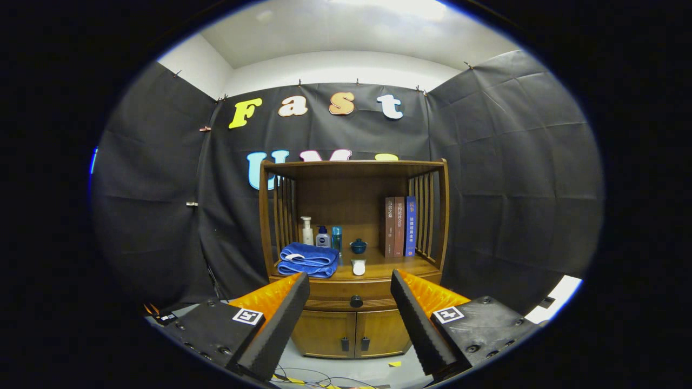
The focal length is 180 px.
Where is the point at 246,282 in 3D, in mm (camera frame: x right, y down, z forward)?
(-816, 725, 1073)

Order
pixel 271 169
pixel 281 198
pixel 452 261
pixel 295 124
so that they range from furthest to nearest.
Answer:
pixel 295 124, pixel 452 261, pixel 281 198, pixel 271 169

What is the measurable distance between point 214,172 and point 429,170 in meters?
1.411

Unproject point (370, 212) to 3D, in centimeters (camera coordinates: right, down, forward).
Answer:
(9.1, 5.6, 81.8)

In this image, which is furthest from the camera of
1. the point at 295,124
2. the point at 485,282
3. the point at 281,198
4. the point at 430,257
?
the point at 295,124

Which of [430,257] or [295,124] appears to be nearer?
[430,257]

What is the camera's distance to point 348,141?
1.182 meters

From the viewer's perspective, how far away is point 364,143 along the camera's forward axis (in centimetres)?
118.7

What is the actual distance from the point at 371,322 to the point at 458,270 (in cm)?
81.7

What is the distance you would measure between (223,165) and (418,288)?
1431mm

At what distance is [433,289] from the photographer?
0.098m

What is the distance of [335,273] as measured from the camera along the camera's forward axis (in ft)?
1.705

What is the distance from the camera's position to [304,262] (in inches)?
19.32

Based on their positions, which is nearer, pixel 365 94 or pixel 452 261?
pixel 452 261

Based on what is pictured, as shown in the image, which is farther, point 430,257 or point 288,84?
point 288,84

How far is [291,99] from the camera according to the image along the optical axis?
46.75 inches

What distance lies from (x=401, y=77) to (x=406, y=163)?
1.599 metres

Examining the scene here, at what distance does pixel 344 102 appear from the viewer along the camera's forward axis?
47.93 inches

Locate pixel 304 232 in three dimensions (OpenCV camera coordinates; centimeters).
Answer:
(-18.4, 14.3, 68.7)

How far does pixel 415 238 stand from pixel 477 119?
0.987 m

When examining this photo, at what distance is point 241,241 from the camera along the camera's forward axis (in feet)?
3.564

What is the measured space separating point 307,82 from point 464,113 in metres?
1.354

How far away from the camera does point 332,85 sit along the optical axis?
1.236 meters
